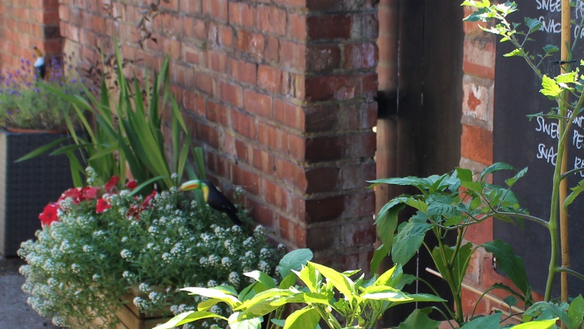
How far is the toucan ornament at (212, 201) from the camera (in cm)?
384.2
